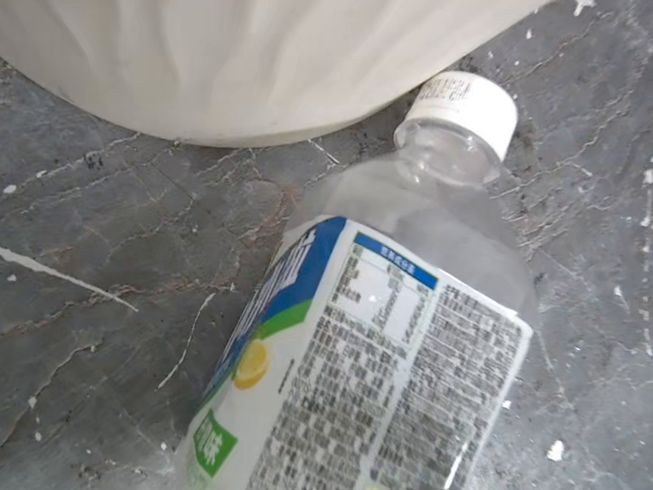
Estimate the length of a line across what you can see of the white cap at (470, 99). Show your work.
Real span ≈ 1.5 cm
Edges: (459, 126), (481, 76)
Apparent span = sqrt((481 - 459)^2 + (126 - 76)^2) = 55 px
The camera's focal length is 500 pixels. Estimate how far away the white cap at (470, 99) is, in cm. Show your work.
Distance = focal length * real span / apparent span = 500 * 1.5 / 55 = 13.6 cm
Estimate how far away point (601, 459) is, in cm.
19.6
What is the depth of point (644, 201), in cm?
20.7
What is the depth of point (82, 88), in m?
0.13
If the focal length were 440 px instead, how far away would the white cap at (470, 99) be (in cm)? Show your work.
Distance = focal length * real span / apparent span = 440 * 1.5 / 55 = 12.0 cm
